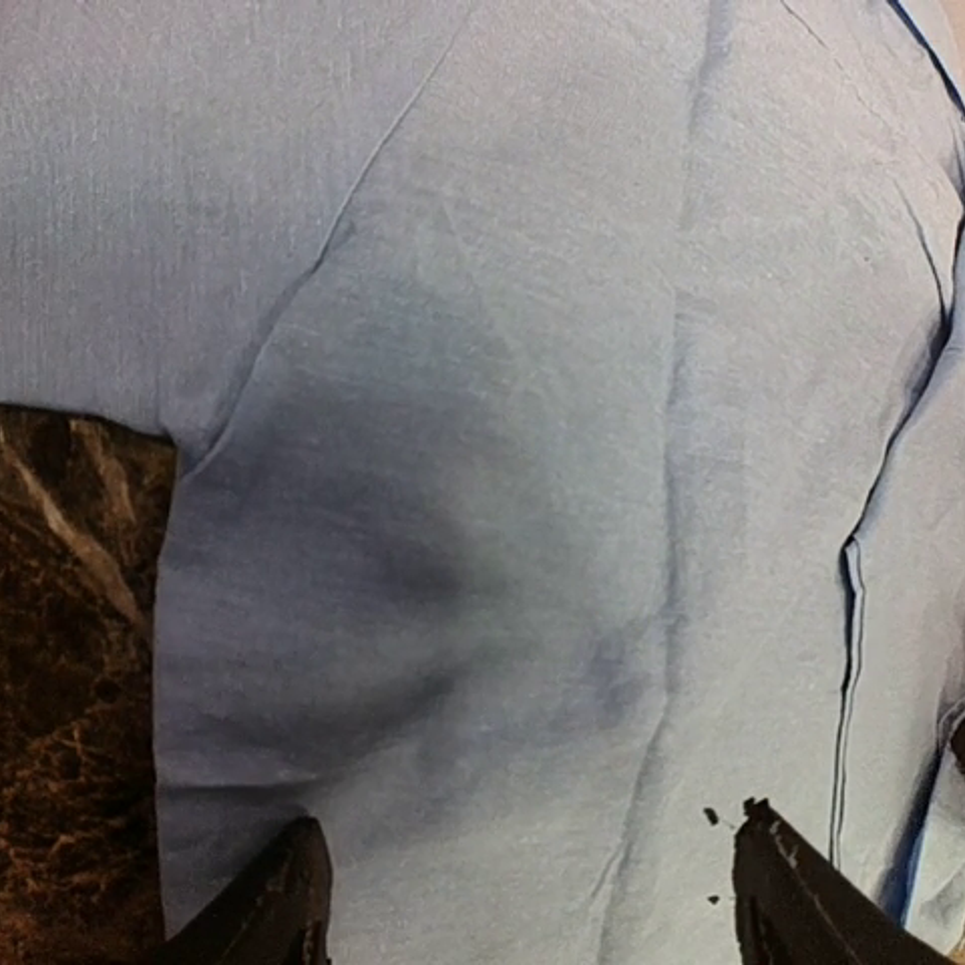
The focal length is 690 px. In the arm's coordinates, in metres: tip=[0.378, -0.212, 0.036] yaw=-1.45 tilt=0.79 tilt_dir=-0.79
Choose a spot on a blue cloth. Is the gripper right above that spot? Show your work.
Blue cloth: at (555, 332)
Spot straight below the gripper: (464, 810)
Gap right in the picture ~ 0.019 m
Gap up in the picture ~ 0.081 m
Picture right, in the arm's axes = (cos(yaw), sin(yaw)) = (cos(-1.45), sin(-1.45)) = (0.121, -0.993)
Picture up, in the arm's axes = (-sin(yaw), cos(yaw)) = (0.993, 0.121)
Move = gap right * picture right + gap up * picture up = 0.019 * (0.121, -0.993) + 0.081 * (0.993, 0.121) = (0.083, -0.009) m
New position = tip + move = (0.378, -0.212) + (0.083, -0.009) = (0.461, -0.221) m
Length of the move = sqrt(0.083**2 + (-0.009)**2) = 0.083 m
Lined up (within 0.02 m)? 0.083 >= 0.02, so no
